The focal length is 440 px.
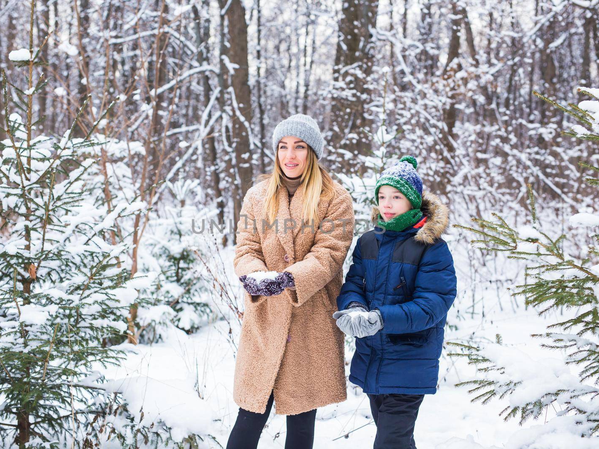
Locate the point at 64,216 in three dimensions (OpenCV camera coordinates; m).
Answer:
(-1.31, -0.05, 2.41)

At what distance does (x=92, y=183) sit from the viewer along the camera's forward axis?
4.23m

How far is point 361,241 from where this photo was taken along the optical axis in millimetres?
2097

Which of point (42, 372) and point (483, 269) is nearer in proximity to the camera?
point (42, 372)

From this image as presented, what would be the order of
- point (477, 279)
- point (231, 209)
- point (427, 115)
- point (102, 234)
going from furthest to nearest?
point (231, 209) → point (427, 115) → point (477, 279) → point (102, 234)

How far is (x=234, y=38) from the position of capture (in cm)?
724

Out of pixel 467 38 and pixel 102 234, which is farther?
pixel 467 38

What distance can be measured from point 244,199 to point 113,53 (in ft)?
17.9

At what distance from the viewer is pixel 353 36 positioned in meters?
7.49

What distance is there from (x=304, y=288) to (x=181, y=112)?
50.1ft

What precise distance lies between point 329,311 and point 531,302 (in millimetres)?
861

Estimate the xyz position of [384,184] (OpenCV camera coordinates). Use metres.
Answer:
(0.38, -0.18, 2.00)

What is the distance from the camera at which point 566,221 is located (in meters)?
6.65

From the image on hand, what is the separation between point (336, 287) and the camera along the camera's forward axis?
2131 millimetres

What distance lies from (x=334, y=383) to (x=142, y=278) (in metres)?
1.26

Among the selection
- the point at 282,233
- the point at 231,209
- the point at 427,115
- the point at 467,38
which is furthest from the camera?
the point at 231,209

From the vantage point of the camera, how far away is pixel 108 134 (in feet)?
12.6

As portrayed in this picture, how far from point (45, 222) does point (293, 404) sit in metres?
1.48

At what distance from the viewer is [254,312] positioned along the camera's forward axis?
202 cm

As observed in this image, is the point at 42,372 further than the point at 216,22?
No

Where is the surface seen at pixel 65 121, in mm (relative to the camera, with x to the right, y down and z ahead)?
(-5747, -2536, 10661)

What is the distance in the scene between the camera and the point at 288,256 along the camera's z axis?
6.66ft

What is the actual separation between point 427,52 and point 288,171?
32.9 feet
